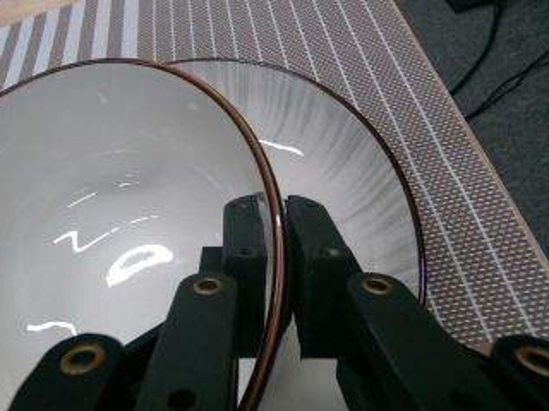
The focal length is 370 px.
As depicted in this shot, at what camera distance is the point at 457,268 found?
13.9 cm

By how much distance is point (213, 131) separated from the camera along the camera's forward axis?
0.12 metres

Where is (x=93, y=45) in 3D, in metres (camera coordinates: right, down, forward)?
(-0.125, -0.111, 0.246)

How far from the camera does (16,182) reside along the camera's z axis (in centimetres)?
15.7

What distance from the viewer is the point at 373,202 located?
0.13 m

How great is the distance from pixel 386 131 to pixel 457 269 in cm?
6.7

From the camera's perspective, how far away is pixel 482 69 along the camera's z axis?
101.3cm

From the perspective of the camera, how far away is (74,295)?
0.524ft

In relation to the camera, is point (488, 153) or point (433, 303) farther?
point (488, 153)

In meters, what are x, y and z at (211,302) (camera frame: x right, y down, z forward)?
(-0.011, 0.017, 0.064)

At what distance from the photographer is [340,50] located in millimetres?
202

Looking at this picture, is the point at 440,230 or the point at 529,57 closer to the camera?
the point at 440,230

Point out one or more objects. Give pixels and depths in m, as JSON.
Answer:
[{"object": "small bowl", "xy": [74, 223], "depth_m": 0.167}, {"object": "wider bowl", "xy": [359, 180], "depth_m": 0.139}, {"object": "mat", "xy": [393, 77], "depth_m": 0.187}]

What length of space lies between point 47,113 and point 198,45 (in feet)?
0.36

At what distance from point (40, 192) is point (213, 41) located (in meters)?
0.13

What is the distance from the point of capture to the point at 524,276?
0.14 m

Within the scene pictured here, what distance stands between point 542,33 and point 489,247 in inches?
46.41

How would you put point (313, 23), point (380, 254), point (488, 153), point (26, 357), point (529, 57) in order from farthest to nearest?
point (529, 57), point (488, 153), point (313, 23), point (26, 357), point (380, 254)
